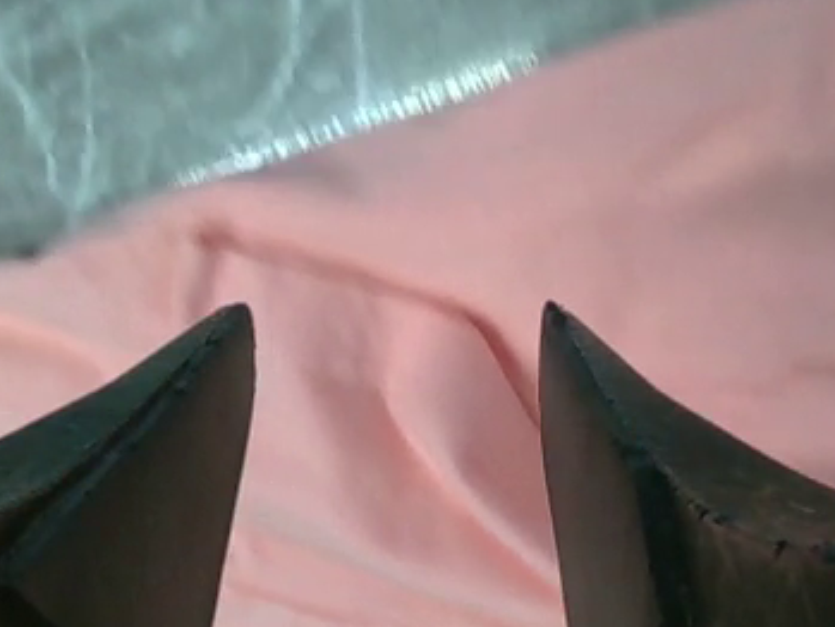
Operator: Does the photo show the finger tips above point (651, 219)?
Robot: No
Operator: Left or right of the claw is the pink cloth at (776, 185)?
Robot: Right
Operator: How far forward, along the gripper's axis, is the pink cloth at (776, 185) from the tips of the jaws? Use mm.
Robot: 73 millimetres
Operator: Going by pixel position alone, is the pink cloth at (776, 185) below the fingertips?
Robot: No
